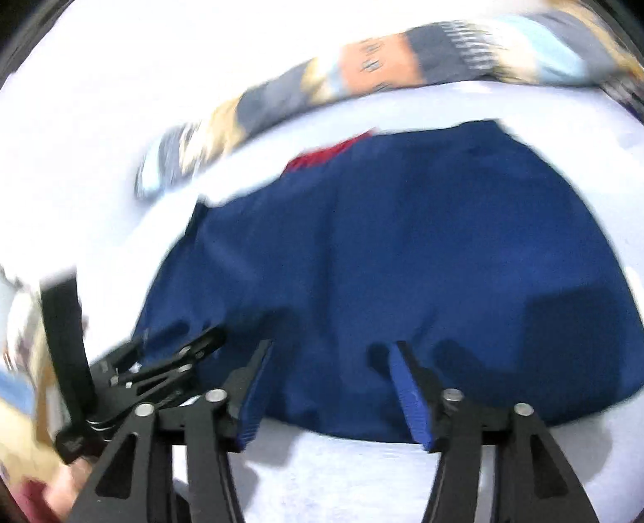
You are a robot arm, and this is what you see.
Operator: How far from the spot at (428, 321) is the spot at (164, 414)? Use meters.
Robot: The distance is about 0.154 m.
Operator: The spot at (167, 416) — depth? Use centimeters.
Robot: Around 6.5 cm.
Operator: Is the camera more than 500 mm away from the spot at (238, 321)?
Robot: Nope.
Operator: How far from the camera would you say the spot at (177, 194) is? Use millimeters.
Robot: Looks like 749 mm.
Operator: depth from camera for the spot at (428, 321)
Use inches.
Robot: It's roughly 6.1 in from the lens.
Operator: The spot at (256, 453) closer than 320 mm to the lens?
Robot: Yep.
